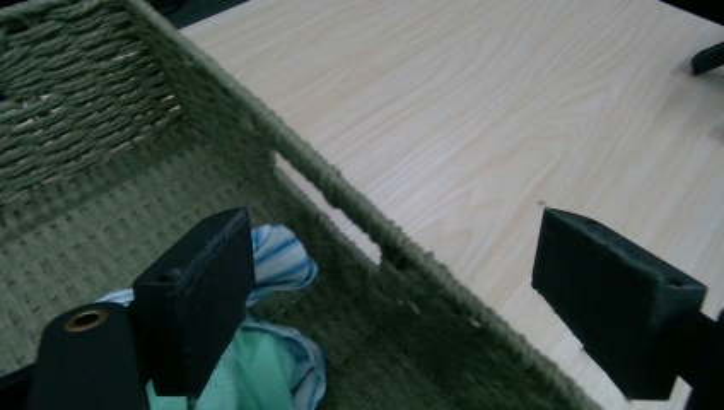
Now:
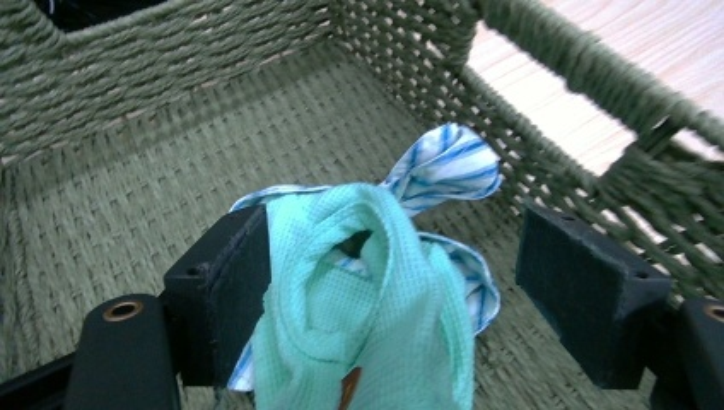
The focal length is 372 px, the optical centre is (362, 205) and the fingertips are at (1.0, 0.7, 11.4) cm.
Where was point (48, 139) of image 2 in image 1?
out of view
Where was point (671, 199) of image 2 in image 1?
[415, 296]
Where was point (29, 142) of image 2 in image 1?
out of view
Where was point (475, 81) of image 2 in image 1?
[284, 181]
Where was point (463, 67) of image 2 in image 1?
[274, 169]
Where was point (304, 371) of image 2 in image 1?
out of view
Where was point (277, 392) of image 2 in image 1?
out of view
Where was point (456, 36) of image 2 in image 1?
[258, 148]
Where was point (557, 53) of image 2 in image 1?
[313, 180]
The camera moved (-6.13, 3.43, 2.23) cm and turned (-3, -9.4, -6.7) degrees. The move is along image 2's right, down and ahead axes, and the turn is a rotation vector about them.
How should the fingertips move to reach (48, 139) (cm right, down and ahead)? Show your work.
Same point in image 1: out of view, so can't triangulate
Depth by eye ≈ 24.7 cm
Right of the camera ≈ -21.1 cm
Down from the camera ≈ -4.4 cm
Offset = (right, down, depth) - fingertips = (-21.1, -4.4, 24.7) - (1.0, 0.7, 11.4) = (-22.1, -5.1, 13.3) cm
Between the fingers? no
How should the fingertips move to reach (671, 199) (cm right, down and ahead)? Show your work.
Same point in image 1: (415, 296)
Lens distortion: small
Corrected for the turn = (415, 296) rotated by (3, 9.4, 6.7) degrees = (468, 288)
Disparity in x = 468 - 671 = -203 px
Pixels from centre = 468 - 362 = 106 px
Depth = (focal length * move right - pixels from centre * move ahead) / disparity = (372 * (-6.13) - 106 * 2.23) / (-203) = (-2280.36 - 236.38) / (-203) = -2516.74 / (-203) = 12.4 cm
Right of the camera ≈ 10.5 cm
Down from the camera ≈ -0.2 cm
Offset = (right, down, depth) - fingertips = (10.5, -0.2, 12.4) - (1.0, 0.7, 11.4) = (9.5, -0.9, 1.0) cm
Between the fingers? no
